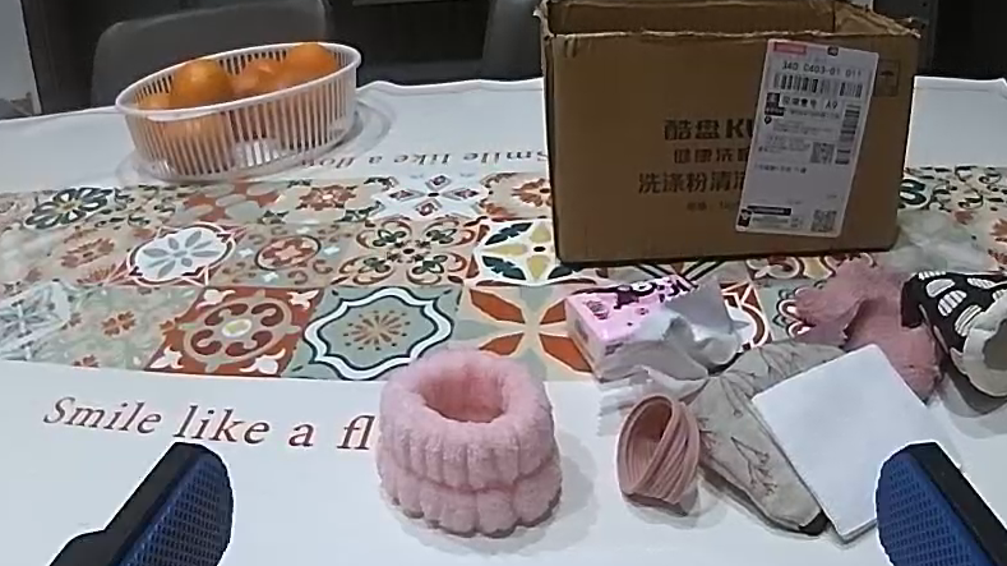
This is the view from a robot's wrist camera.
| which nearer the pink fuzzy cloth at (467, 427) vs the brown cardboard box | The pink fuzzy cloth. |
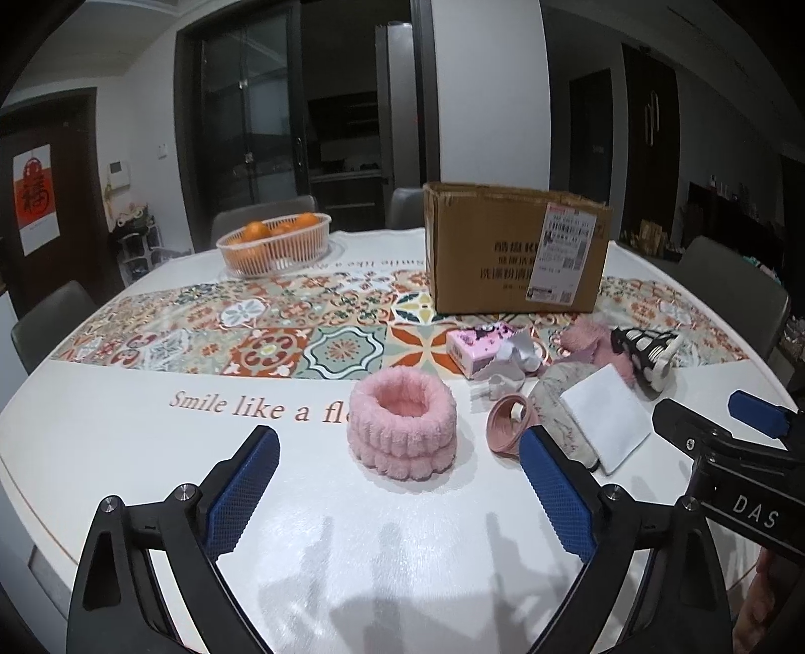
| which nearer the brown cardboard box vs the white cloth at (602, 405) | The white cloth. |
